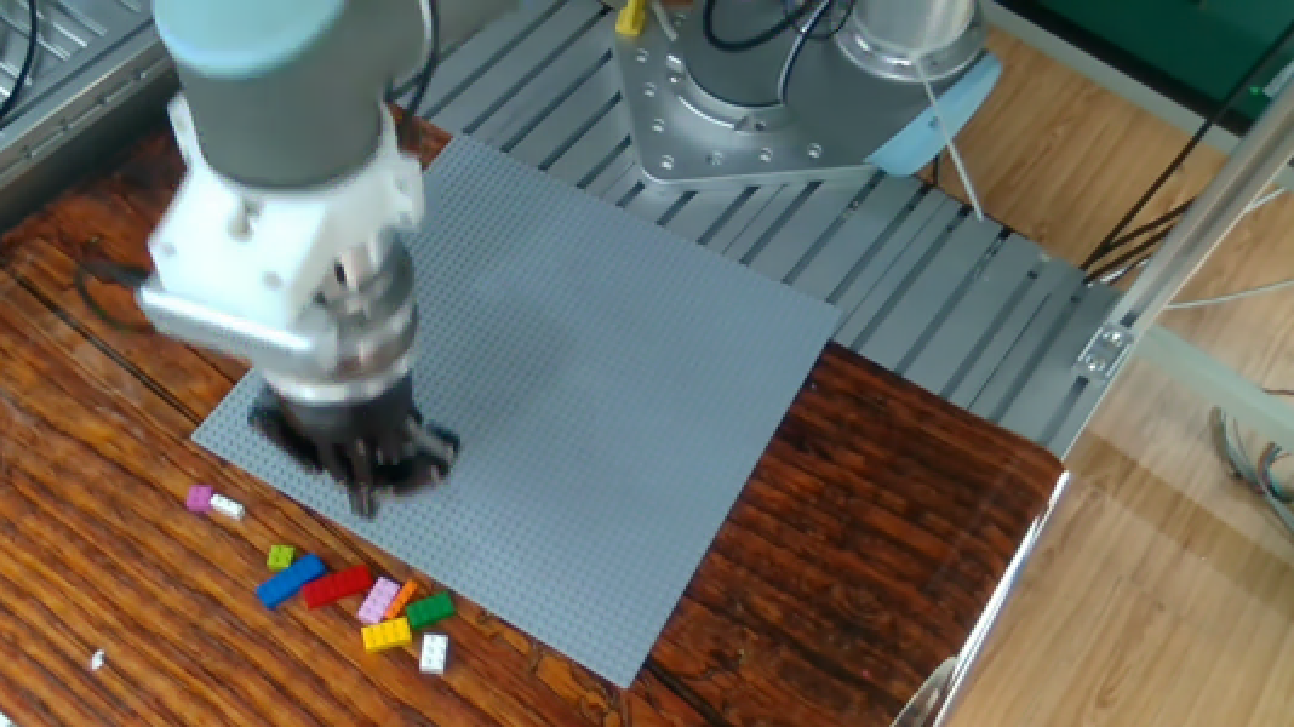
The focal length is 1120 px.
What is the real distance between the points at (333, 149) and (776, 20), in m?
0.59
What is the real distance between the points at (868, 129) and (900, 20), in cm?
10.7
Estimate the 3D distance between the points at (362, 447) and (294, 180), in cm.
21.0
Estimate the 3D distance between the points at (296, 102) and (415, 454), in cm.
25.9
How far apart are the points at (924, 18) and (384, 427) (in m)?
0.49
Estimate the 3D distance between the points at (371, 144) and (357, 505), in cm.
29.6
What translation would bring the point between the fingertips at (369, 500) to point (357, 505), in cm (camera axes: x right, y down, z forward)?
-0.6, 0.2, -1.3
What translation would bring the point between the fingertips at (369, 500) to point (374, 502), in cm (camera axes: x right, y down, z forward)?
0.5, 0.1, -1.4
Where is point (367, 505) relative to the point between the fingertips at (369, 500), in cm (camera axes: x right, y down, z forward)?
0.1, 0.2, -1.8
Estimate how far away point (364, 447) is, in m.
0.62
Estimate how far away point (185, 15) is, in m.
0.38
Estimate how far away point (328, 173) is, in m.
0.44
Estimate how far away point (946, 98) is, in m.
0.85
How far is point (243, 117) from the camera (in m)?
0.41
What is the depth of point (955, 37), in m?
0.81
